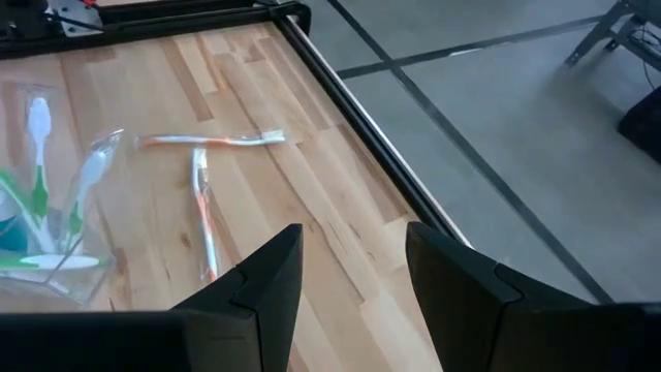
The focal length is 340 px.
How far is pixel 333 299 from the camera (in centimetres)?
37.1

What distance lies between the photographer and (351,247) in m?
0.410

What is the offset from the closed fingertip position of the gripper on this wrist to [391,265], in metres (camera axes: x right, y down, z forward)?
(0.067, 0.080, 0.298)

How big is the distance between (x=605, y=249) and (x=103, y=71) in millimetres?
2031

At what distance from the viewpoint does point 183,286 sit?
0.350 m

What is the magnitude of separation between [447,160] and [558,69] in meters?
1.435

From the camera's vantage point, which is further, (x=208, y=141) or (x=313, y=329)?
(x=208, y=141)

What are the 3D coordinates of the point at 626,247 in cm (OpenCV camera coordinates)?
(144.2, 30.9, 161.2)

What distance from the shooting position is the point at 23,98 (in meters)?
0.440

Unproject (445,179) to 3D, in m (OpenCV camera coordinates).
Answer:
(0.567, -0.021, 1.626)

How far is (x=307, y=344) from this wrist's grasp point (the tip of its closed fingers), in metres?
0.276

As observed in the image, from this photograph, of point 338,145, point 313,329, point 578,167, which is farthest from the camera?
point 578,167

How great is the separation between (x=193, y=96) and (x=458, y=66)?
2069 mm

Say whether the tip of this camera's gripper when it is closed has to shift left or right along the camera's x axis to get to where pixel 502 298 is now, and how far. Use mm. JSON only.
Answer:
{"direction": "right", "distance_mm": 23}

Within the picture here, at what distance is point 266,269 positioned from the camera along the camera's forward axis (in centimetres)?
7.4

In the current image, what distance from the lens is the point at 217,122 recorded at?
1.568 feet

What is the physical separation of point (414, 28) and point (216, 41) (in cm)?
209.8

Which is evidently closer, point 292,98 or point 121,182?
point 121,182

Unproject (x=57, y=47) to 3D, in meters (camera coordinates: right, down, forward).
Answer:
(-0.397, -0.200, 0.491)

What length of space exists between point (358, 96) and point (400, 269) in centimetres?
153.7

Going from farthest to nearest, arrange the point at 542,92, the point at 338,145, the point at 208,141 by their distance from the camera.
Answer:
the point at 542,92, the point at 338,145, the point at 208,141

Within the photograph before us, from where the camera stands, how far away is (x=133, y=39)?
536mm

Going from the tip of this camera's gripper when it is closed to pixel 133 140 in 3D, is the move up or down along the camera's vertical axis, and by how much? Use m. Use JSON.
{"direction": "up", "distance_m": 0.075}

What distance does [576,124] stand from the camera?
2.079 m

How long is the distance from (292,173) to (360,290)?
17.5 centimetres

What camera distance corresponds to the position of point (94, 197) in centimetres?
38.4

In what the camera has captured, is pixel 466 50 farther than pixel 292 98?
Yes
